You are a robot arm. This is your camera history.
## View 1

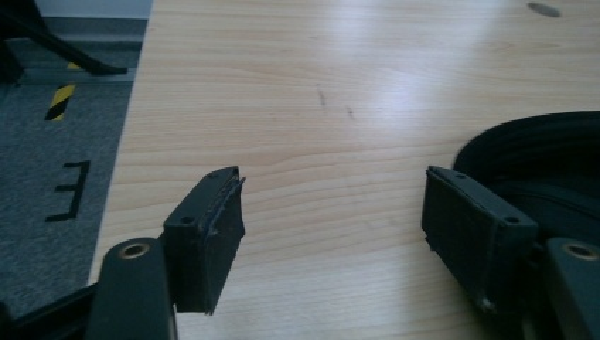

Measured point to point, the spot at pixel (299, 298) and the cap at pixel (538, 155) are 18.9 centimetres apart.
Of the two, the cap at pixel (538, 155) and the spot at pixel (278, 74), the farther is the spot at pixel (278, 74).
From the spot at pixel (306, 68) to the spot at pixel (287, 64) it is 1.8 centimetres.
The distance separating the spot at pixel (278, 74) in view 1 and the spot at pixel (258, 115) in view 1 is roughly 5.9 centimetres.
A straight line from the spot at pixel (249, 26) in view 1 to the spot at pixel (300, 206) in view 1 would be 22.5 centimetres long.
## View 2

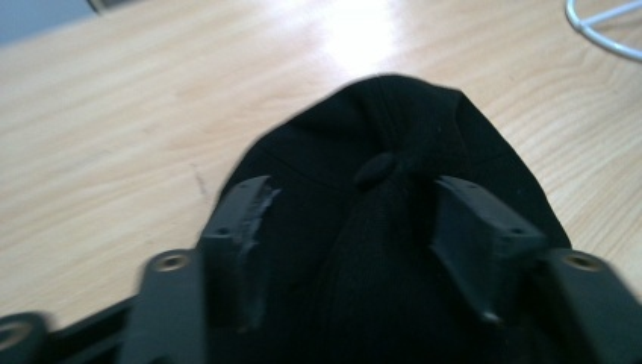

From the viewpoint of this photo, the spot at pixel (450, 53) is 28.3 centimetres away.
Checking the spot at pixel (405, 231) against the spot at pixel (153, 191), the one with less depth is the spot at pixel (405, 231).
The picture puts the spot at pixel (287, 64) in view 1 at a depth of 28.6 centimetres.
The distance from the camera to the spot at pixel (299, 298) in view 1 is 15.7 centimetres.
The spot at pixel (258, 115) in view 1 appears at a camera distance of 23.7 centimetres.
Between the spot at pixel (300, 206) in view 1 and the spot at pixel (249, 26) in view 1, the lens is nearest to the spot at pixel (300, 206) in view 1.
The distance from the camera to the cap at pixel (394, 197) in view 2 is 14.1 centimetres.
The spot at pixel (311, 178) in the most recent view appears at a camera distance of 17.2 centimetres.
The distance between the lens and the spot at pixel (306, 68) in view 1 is 28.6 centimetres.
